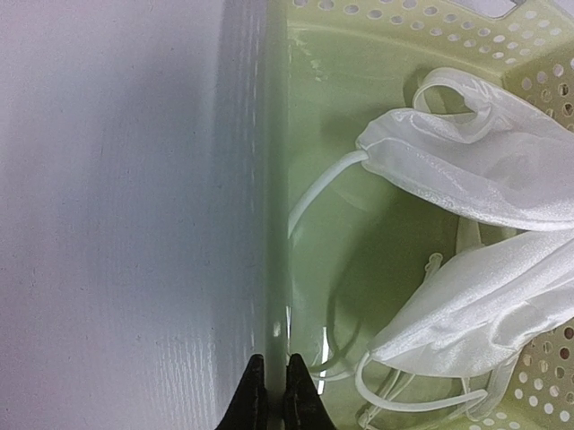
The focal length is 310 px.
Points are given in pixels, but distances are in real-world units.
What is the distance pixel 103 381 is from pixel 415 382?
0.19m

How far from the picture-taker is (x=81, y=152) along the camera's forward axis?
0.14 m

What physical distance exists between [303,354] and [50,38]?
249mm

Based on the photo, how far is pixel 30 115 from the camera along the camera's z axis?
13.6 centimetres

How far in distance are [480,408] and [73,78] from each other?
0.34m

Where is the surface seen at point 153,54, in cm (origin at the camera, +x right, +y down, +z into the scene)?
(-7.1, -8.9, 14.9)

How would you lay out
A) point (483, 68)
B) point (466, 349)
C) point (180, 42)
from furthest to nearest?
point (483, 68) → point (180, 42) → point (466, 349)

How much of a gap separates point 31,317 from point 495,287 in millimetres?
245

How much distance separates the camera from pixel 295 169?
15.8cm

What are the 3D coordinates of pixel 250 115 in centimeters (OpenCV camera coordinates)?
(-1.5, -5.0, 15.5)

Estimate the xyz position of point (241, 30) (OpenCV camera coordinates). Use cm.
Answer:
(-2.2, -10.4, 15.7)

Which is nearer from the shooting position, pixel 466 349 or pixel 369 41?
pixel 466 349

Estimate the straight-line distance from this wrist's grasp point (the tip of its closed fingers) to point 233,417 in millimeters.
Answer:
36

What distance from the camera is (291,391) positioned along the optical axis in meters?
0.07

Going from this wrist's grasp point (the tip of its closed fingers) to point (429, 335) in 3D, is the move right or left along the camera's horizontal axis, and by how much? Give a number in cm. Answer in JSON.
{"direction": "right", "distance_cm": 6.8}

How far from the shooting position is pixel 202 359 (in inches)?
5.74

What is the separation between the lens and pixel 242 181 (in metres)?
0.15

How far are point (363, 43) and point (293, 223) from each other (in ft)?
0.39

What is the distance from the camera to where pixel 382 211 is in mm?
161

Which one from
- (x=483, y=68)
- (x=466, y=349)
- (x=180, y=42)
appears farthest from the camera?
(x=483, y=68)

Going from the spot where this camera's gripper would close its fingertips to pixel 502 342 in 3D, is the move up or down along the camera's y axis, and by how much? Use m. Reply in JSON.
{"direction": "down", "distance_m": 0.021}

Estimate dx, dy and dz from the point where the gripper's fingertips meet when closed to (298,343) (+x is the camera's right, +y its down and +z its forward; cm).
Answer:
(1.1, 1.8, 5.9)

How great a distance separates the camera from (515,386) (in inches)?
5.60

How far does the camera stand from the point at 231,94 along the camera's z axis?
0.15 metres

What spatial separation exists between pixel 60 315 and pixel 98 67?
0.14 m

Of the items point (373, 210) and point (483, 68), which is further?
point (483, 68)
